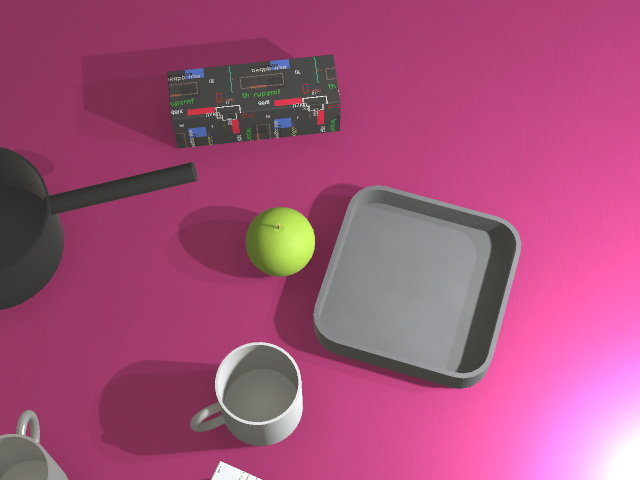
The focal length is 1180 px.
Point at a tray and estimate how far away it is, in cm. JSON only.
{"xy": [417, 286], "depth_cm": 137.3}
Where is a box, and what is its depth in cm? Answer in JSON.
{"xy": [254, 101], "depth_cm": 140.0}
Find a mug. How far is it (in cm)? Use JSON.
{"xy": [27, 454], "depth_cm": 126.7}
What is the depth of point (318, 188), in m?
1.431
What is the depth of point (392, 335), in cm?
134.9
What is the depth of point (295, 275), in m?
1.383
